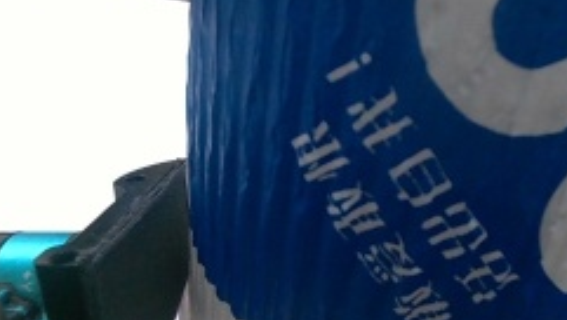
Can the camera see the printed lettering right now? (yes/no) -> yes
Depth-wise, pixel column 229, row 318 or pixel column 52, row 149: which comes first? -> pixel column 229, row 318
